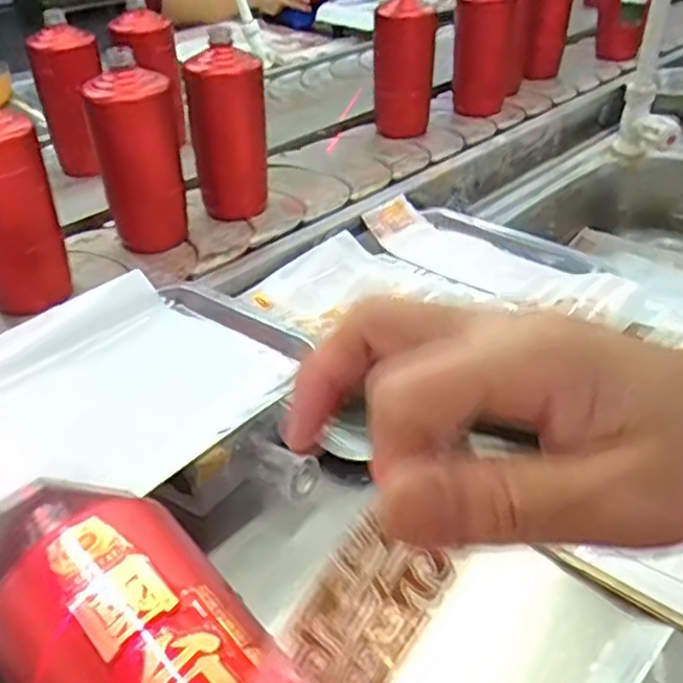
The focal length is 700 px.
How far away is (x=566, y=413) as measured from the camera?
0.533 ft

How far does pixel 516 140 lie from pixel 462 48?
0.22m

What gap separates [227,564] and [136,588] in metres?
0.18

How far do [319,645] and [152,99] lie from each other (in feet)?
1.95

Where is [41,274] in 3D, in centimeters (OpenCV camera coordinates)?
(-27.3, -6.1, 62.3)

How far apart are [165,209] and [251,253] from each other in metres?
0.10

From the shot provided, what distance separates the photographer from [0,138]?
1.814ft

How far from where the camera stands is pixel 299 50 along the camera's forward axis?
1.42 metres

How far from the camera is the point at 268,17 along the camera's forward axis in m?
1.58

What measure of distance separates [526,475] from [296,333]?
0.36 metres

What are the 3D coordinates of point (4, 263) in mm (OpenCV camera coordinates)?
(-298, -69, 605)

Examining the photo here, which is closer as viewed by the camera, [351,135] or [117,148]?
[117,148]

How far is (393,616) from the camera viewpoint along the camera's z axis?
6.63 inches

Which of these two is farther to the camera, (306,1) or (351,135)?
(306,1)

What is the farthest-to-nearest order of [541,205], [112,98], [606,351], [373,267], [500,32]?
[500,32] → [541,205] → [373,267] → [112,98] → [606,351]

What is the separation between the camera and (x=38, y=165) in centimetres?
57.7

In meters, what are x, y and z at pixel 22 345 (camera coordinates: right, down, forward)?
(-0.244, 0.003, 0.527)

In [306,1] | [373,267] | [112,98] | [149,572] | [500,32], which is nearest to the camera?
[149,572]

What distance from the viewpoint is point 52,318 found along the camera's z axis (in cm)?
54.8

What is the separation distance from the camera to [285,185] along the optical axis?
0.85 metres

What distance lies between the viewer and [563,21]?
1064 mm

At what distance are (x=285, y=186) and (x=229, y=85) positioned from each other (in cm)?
18.0

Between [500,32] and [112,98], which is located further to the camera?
[500,32]
